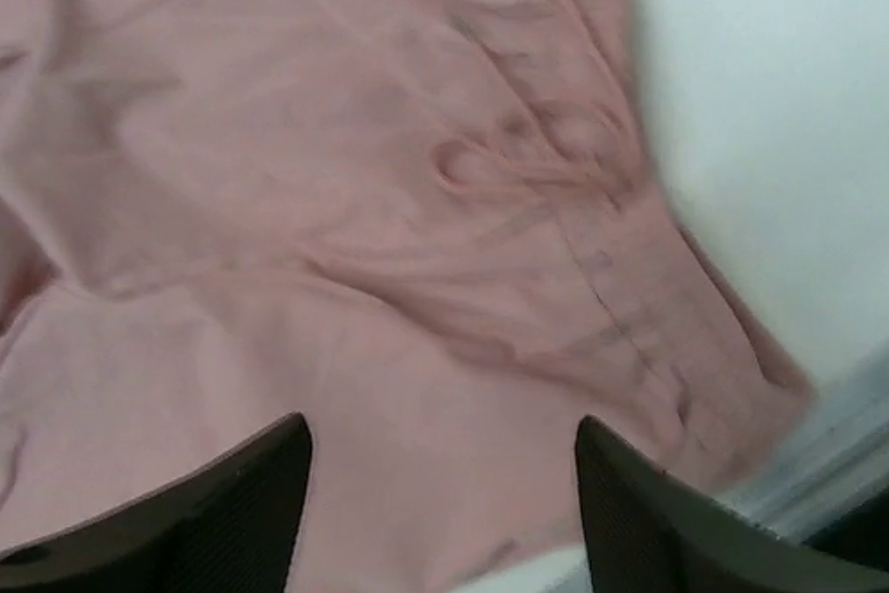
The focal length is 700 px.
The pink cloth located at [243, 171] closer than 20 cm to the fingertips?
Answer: No
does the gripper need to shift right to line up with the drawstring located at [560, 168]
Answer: Yes
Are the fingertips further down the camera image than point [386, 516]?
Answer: No
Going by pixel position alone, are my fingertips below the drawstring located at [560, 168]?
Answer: Yes
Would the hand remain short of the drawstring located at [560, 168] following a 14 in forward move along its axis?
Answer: No
